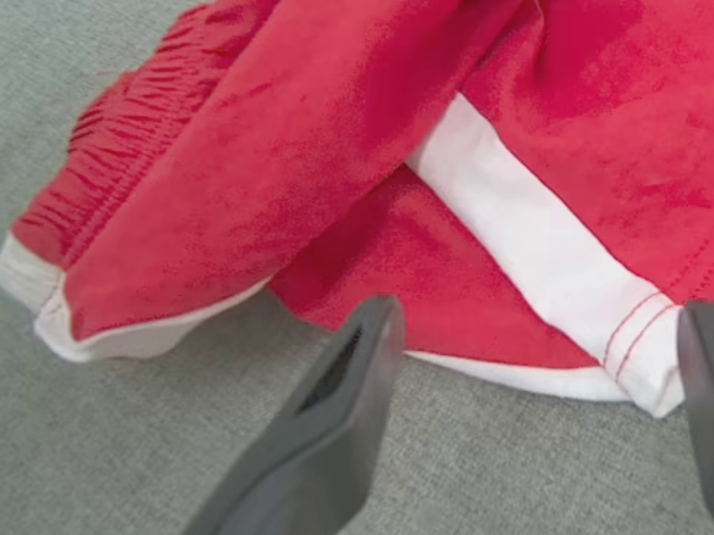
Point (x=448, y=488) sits 6.2in from the camera.
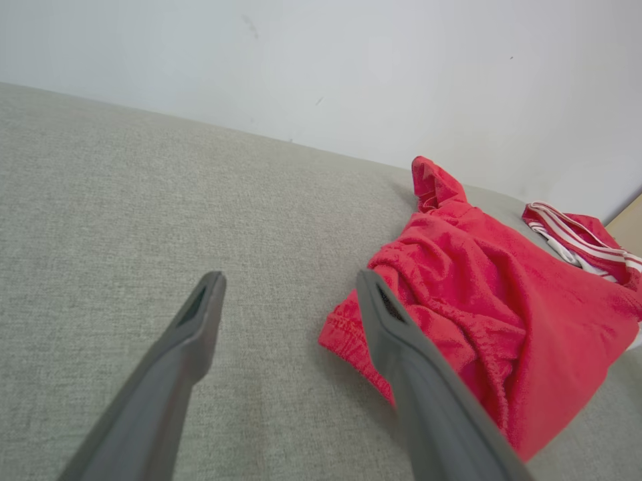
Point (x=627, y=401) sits 10.4in from the camera.
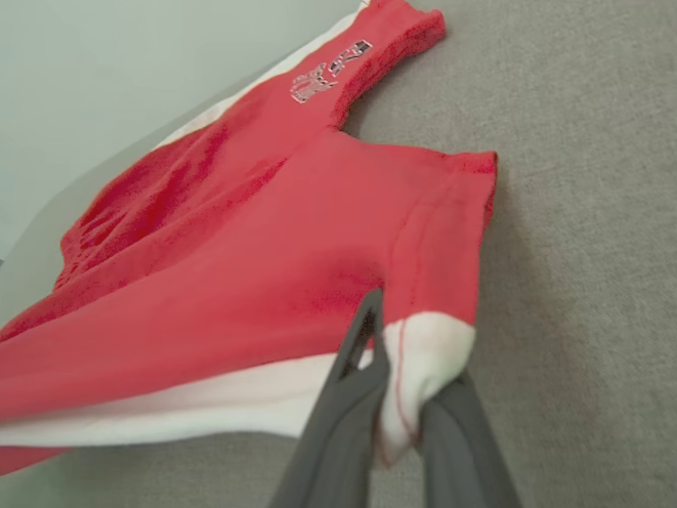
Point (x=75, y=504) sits 11.7in from the camera.
